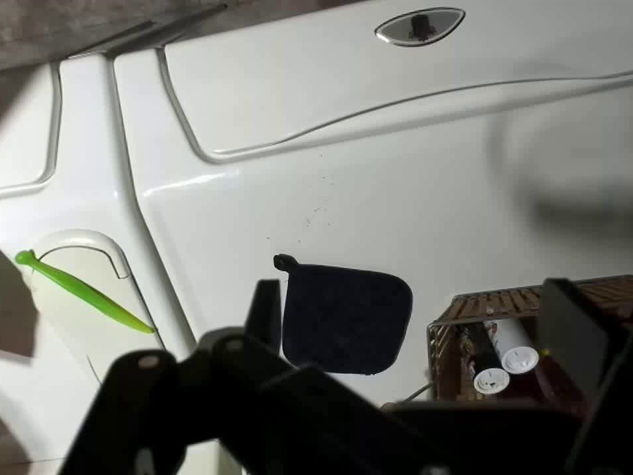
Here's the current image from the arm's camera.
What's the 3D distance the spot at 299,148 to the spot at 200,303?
23.7 centimeters.
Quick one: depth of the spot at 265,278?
57.1 centimeters.
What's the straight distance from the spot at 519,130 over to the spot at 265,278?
31.6 centimeters.
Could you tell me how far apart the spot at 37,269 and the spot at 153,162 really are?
19.8 centimeters.
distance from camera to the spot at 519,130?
46.8 centimeters.
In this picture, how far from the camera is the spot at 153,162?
50.3 centimeters.
